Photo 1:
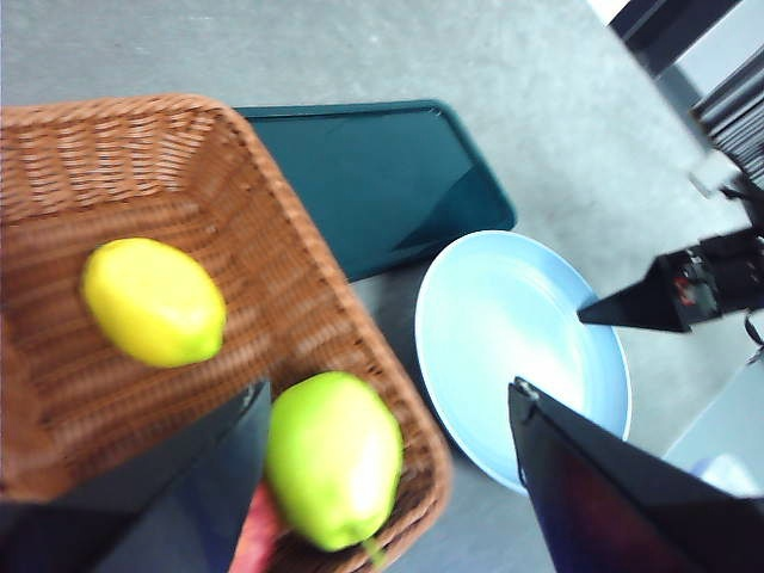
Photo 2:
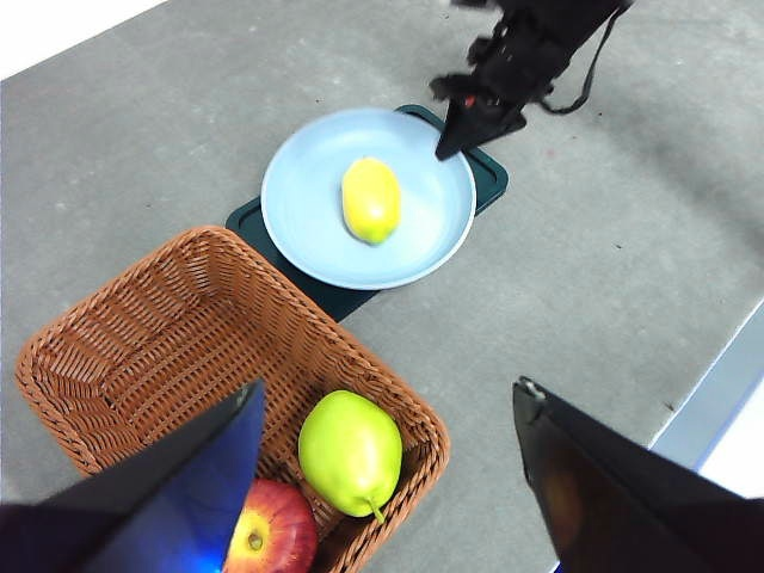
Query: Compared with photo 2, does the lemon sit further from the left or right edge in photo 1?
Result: right
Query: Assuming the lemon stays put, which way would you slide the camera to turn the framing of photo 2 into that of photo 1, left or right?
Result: right
